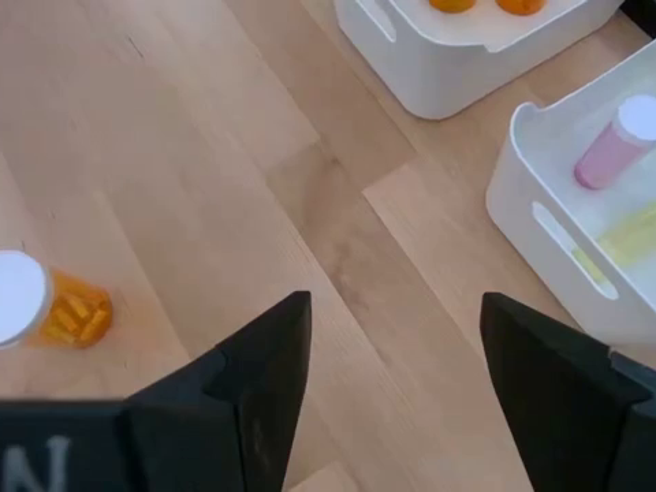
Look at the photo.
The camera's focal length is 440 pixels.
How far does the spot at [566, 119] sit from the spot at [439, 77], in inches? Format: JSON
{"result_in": 3}

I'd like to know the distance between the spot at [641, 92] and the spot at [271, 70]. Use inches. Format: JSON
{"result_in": 10}

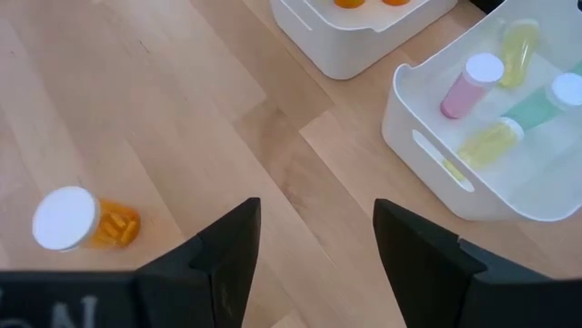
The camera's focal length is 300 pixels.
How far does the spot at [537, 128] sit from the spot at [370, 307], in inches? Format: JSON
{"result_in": 9}

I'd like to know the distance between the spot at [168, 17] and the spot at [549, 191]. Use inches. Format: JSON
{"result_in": 17}

